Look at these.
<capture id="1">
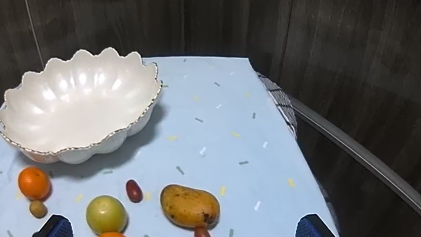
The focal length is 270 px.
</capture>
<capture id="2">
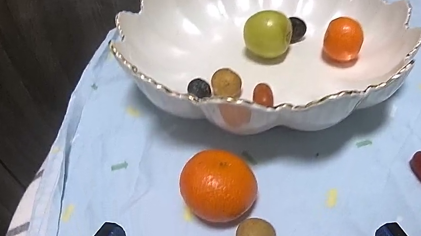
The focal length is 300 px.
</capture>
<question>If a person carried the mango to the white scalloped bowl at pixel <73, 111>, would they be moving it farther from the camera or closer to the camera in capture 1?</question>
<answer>farther</answer>
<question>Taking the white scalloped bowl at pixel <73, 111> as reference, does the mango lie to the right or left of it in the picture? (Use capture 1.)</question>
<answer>right</answer>
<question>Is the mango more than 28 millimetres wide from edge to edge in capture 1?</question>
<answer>yes</answer>
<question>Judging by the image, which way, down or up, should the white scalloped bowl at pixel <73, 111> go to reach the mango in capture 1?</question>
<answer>down</answer>
